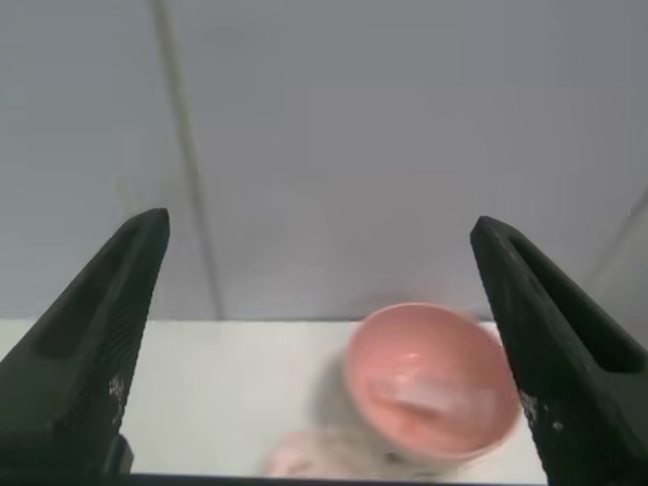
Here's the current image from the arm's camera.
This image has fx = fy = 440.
Q1. How much distance separates the camera from the bowl at [378, 365]? Round it.
A1. About 43 centimetres.

Q2. Which object, the spot at [168, 367] or the spot at [617, 443], has more distance to the camera?
A2. The spot at [168, 367].

Q3. How far from the camera would you say the spot at [563, 443] is? Round it.
A3. About 9 centimetres.

